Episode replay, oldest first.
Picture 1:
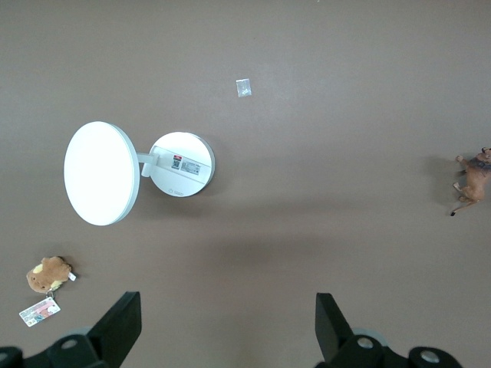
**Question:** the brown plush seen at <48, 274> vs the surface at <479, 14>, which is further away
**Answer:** The brown plush seen at <48, 274>.

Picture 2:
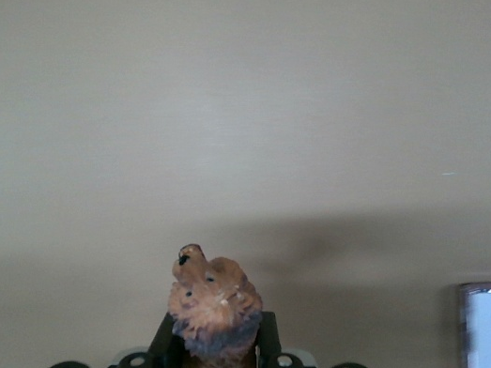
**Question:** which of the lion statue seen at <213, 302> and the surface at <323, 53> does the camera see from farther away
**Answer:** The surface at <323, 53>.

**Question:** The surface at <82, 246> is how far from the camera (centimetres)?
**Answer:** Around 28.4 cm.

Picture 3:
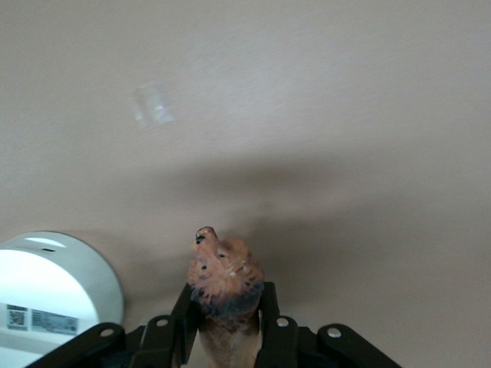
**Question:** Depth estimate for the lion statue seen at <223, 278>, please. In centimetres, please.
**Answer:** Around 13.4 cm.

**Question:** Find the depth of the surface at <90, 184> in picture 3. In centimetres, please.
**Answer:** Around 21.9 cm.

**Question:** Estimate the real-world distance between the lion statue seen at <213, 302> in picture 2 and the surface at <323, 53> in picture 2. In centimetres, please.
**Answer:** Around 20.0 cm.

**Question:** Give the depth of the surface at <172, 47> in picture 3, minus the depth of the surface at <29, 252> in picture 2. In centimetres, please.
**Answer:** -8.8 cm.

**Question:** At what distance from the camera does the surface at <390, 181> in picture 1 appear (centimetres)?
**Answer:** Around 54.7 cm.

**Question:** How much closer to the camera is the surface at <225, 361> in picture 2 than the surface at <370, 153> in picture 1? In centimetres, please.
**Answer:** 40.4 cm.

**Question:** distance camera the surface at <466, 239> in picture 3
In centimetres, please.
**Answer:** Around 21.9 cm.

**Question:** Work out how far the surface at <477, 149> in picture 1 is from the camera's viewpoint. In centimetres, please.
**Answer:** Around 52.9 cm.

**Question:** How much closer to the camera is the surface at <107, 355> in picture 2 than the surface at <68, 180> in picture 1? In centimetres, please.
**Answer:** 6.9 cm.

